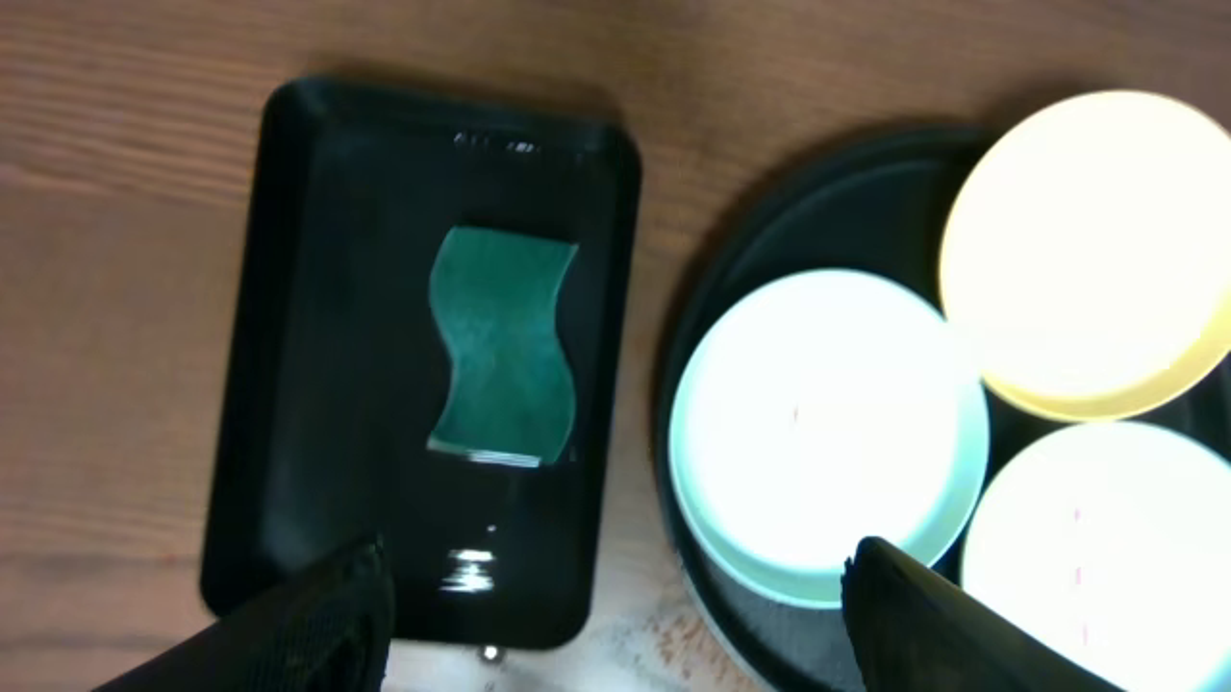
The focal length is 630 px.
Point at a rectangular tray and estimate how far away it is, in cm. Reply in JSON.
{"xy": [329, 289], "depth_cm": 34.0}
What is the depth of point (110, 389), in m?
0.329
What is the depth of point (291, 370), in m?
0.336
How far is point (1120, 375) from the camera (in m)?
0.371
